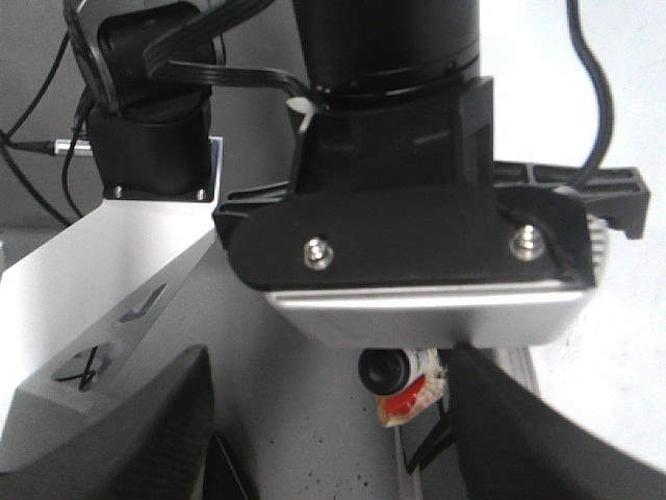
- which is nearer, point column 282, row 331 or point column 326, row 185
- point column 326, row 185
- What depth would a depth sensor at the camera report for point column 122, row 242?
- 43.8 cm
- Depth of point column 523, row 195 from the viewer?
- 10.6 cm
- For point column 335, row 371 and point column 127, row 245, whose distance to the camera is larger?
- point column 335, row 371
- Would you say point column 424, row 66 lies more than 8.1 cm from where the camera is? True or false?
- true
